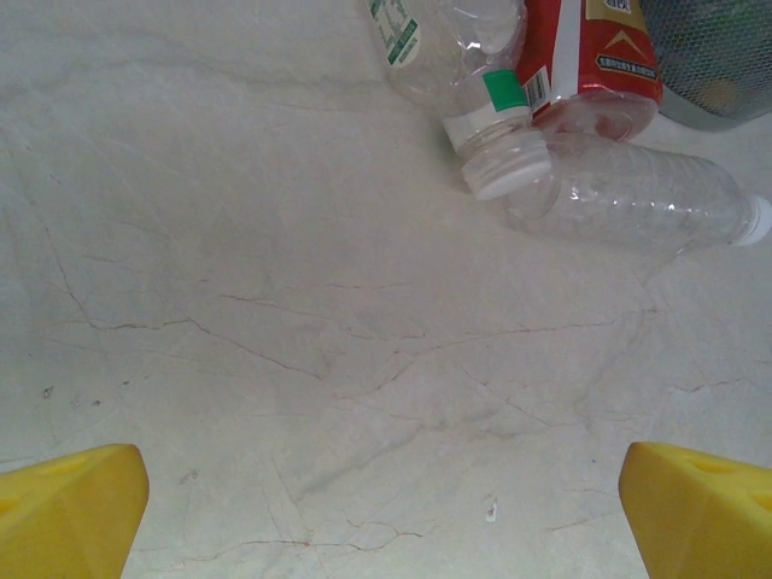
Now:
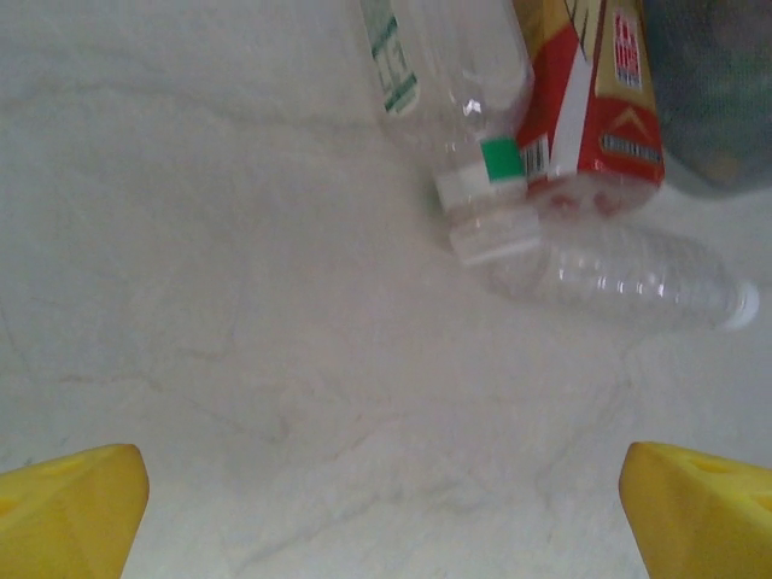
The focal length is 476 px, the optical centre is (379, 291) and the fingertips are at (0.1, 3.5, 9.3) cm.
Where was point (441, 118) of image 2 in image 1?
[443, 59]
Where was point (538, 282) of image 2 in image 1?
[552, 208]
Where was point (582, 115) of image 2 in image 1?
[576, 40]
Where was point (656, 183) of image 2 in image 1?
[656, 99]
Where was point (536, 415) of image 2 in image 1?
[566, 343]
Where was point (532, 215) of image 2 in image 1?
[539, 138]
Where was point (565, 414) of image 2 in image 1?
[594, 341]
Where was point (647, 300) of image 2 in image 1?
[660, 218]
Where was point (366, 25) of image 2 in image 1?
out of view
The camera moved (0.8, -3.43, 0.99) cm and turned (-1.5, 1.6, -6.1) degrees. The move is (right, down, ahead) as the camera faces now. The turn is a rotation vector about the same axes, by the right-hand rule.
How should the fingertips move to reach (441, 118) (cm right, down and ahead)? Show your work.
Match in image 1: (443, 59)
Lens distortion: small
With the camera's turn undone = (443, 59) rotated by (1.5, -1.6, 6.1) degrees = (455, 52)
Shift in y = 52 - 118 = -66 px
Pixels from centre = 52 - 291 = -239 px
Depth = (focal length × move down - pixels from centre × move ahead) / shift = (476 × (-3.43) - (-239) × 0.99) / (-66) = (-1632.68 - (-236.61)) / (-66) = -1396.07 / (-66) = 21.2 cm
Right of the camera = (x - centre x) × depth / focal length = (441 - 379) × 21.2 / 476 = 2.8 cm
Down from the camera = (y - centre y) × depth / focal length = (118 - 291) × 21.2 / 476 = -7.7 cm
Offset = (right, down, depth) - fingertips = (2.8, -7.7, 21.2) - (0.1, 3.5, 9.3) = (2.7, -11.2, 11.9) cm
Is that point where the fingertips would close? no
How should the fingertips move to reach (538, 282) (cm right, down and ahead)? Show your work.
Match in image 1: (552, 208)
Lens distortion: small
With the camera's turn undone = (552, 208) rotated by (1.5, -1.6, 6.1) degrees = (546, 214)
Shift in y = 214 - 282 = -68 px
Pixels from centre = 214 - 291 = -77 px
Depth = (focal length × move down - pixels from centre × move ahead) / shift = (476 × (-3.43) - (-77) × 0.99) / (-68) = (-1632.68 - (-76.23)) / (-68) = -1556.45 / (-68) = 22.9 cm
Right of the camera = (x - centre x) × depth / focal length = (538 - 379) × 22.9 / 476 = 7.6 cm
Down from the camera = (y - centre y) × depth / focal length = (282 - 291) × 22.9 / 476 = -0.4 cm
Offset = (right, down, depth) - fingertips = (7.6, -0.4, 22.9) - (0.1, 3.5, 9.3) = (7.5, -3.9, 13.6) cm
Is that point where the fingertips would close? no
